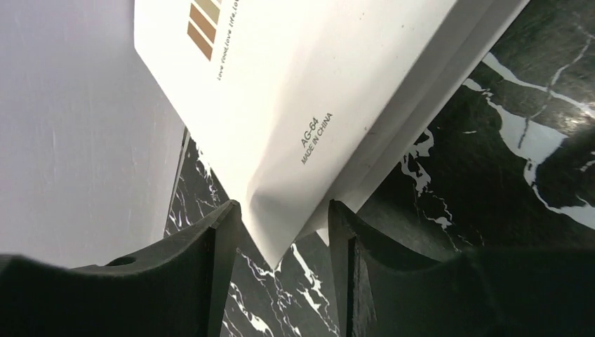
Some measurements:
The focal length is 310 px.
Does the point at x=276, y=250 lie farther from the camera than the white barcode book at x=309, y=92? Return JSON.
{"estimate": true}
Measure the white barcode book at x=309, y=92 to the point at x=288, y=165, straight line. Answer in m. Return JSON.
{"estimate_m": 0.033}
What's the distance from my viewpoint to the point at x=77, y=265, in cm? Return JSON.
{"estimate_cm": 41.1}
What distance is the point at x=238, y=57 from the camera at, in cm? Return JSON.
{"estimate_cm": 14.4}
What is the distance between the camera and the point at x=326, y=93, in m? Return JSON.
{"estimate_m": 0.107}
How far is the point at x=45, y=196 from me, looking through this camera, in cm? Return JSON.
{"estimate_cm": 30.2}
